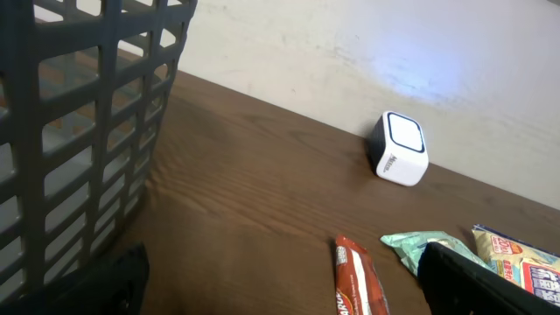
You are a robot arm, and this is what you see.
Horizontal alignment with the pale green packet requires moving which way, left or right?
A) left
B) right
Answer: B)
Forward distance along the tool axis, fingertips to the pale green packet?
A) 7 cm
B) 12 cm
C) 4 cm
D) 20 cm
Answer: D)
